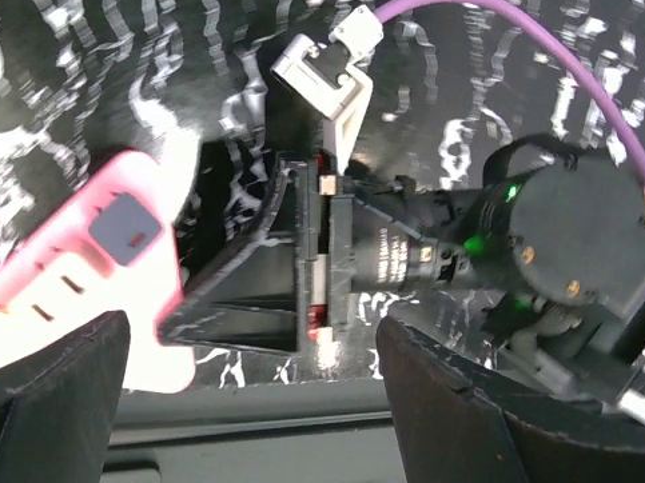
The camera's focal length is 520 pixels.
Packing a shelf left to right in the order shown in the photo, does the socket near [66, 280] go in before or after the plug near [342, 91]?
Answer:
Before.
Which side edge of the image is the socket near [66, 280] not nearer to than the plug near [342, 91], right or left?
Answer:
Right.
